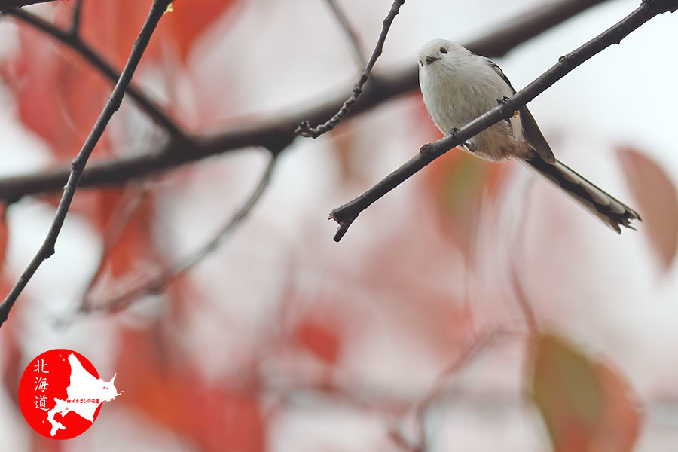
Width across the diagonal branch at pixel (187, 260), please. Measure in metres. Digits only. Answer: 0.008
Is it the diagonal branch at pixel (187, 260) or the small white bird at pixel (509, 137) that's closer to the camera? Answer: small white bird
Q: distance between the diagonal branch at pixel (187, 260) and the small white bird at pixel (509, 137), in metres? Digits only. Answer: 0.237
